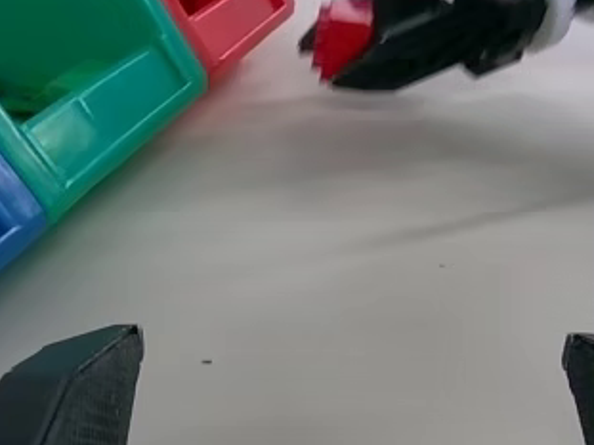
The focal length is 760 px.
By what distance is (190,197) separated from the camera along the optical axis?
0.288 m

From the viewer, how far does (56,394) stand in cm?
7.4

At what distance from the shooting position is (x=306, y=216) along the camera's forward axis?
11.25 inches

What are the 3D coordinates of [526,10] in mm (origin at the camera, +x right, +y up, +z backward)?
(98, 90, -332)

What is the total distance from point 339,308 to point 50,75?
16.4 cm

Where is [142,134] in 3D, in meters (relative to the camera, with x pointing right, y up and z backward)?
(-0.054, 0.030, -0.268)

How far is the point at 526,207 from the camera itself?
0.309 m

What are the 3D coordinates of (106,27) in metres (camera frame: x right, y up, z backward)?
(-0.074, 0.075, -0.303)

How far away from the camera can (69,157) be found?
0.766 feet

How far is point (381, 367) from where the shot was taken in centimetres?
22.0

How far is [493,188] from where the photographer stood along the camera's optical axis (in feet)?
1.047

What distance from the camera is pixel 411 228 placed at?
0.288 m

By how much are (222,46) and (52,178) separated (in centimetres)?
13.2

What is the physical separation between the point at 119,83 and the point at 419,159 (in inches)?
5.25

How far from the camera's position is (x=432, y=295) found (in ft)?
0.835
